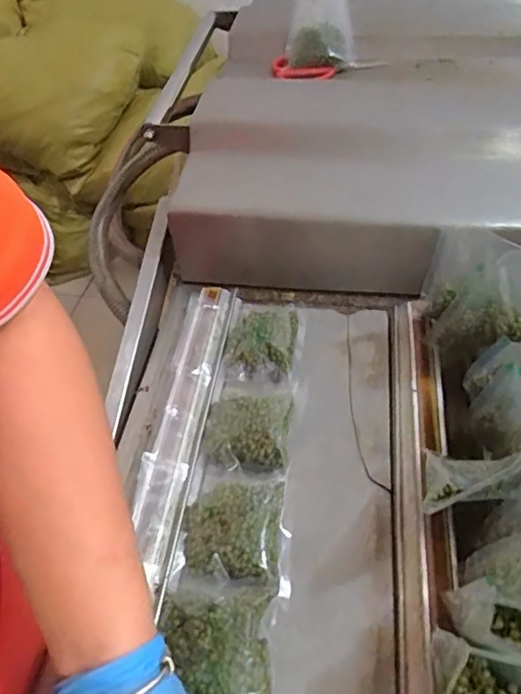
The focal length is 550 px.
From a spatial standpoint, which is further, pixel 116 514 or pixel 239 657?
pixel 239 657

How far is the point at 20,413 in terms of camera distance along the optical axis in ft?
0.96

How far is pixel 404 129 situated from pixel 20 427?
0.61m

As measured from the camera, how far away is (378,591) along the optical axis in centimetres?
41.6

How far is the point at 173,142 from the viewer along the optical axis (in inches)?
27.36

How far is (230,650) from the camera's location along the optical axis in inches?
14.41

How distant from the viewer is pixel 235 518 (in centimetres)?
43.4

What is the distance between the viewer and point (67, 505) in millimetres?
297

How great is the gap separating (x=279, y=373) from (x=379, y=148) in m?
0.40

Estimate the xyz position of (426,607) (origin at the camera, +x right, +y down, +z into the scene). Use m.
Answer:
(0.119, 0.187, 0.395)

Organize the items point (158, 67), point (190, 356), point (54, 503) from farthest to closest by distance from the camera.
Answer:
point (158, 67) > point (190, 356) > point (54, 503)

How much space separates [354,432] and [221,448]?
0.12m

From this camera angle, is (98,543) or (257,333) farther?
(257,333)

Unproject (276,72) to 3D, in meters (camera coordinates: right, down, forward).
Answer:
(0.023, -0.409, 0.817)

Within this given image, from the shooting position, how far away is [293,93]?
0.79m

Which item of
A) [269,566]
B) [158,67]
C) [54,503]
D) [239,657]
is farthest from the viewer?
[158,67]

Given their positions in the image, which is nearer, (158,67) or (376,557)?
(376,557)

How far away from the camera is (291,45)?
35.55 inches

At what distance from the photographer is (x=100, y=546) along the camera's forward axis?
299mm

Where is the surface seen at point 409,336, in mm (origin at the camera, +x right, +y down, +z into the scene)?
(154, -11, 571)

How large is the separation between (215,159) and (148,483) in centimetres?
43.2

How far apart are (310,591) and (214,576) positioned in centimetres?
7.3

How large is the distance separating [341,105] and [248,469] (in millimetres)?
526
